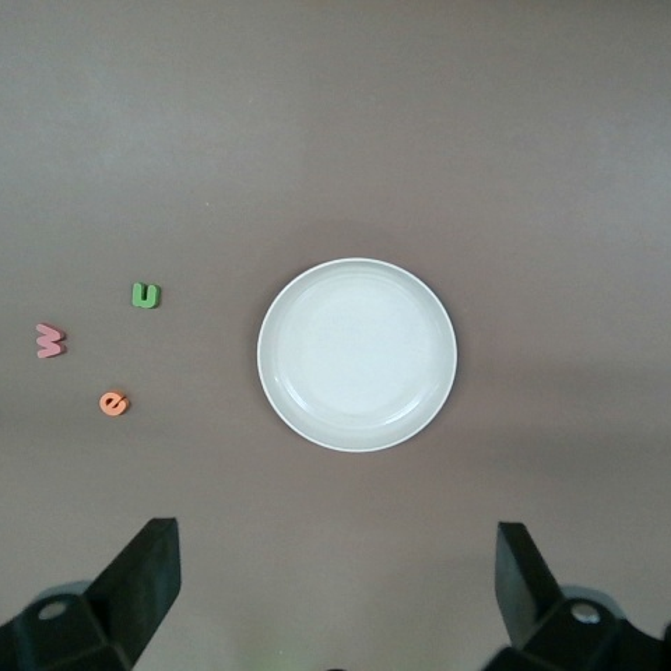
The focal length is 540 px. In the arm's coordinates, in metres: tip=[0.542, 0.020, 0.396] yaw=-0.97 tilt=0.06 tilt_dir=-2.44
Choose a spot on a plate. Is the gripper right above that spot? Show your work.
Plate: pixel (357, 355)
Spot straight below the gripper: (361, 329)
Gap right in the picture ≈ -0.004 m
Gap up in the picture ≈ -0.027 m
Picture right, in the arm's axes = (cos(yaw), sin(yaw)) = (cos(-0.97), sin(-0.97)) = (0.565, -0.825)
Picture up, in the arm's axes = (-sin(yaw), cos(yaw)) = (0.825, 0.565)
Move = gap right · picture right + gap up · picture up = -0.004 · (0.565, -0.825) + (-0.027) · (0.825, 0.565) = (-0.025, -0.012) m
New position = tip + move = (0.542, 0.020) + (-0.025, -0.012) = (0.517, 0.008) m
Distance to move = √((-0.025)² + (-0.012)²) = 0.028 m
Lined up (within 0.02 m)? 0.028 ≥ 0.02, so no
